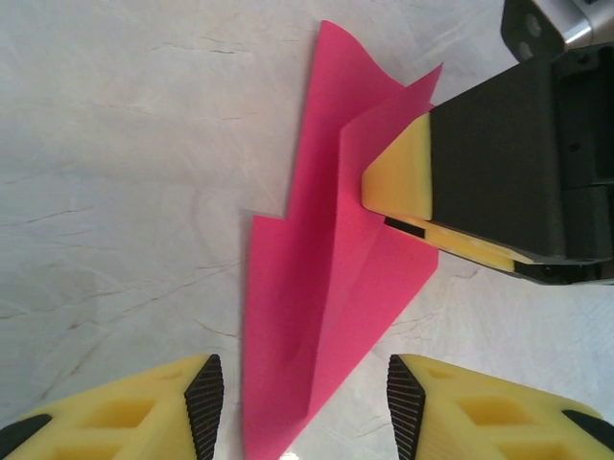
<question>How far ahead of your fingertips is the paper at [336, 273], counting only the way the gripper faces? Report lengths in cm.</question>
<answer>5.8 centimetres.</answer>
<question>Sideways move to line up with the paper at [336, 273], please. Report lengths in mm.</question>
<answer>Right 13 millimetres.</answer>
